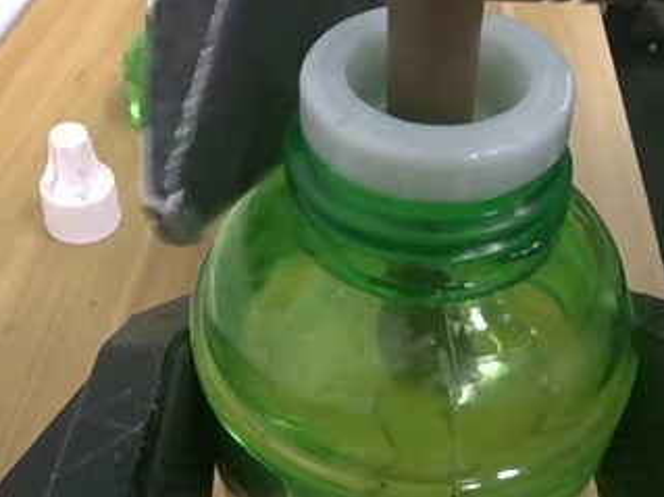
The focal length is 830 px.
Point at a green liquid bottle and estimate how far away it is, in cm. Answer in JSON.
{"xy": [411, 375], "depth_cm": 6.8}
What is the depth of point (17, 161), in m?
0.318
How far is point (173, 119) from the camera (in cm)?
7.1
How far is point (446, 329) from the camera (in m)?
0.067
